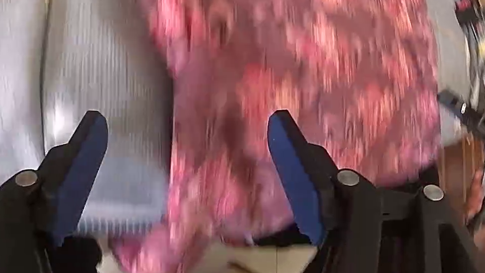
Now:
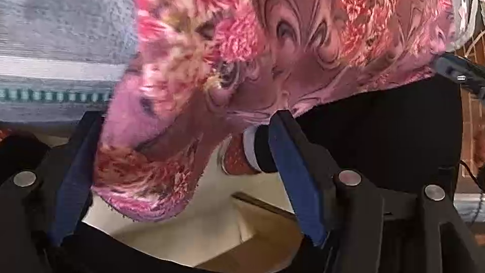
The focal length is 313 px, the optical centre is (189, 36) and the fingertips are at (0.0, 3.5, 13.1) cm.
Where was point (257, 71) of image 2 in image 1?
[245, 211]
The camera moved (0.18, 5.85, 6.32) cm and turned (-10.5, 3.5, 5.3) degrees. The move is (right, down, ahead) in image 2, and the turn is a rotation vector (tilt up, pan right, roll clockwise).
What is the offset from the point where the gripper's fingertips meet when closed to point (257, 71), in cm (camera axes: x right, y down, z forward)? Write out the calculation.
Same point in image 1: (245, 211)
Lens distortion: too large to triangulate
Estimated depth ≈ 11.8 cm
Right of the camera = (x − centre x) × depth ÷ focal length = (257 − 189) × 11.8 ÷ 313 = 2.6 cm
Down from the camera = (y − centre y) × depth ÷ focal length = (71 − 36) × 11.8 ÷ 313 = 1.3 cm
Offset = (right, down, depth) − fingertips = (2.6, 1.3, 11.8) − (0.0, 3.5, 13.1) = (2.6, -2.2, -1.3) cm
Would closing now pinch that exact spot? no
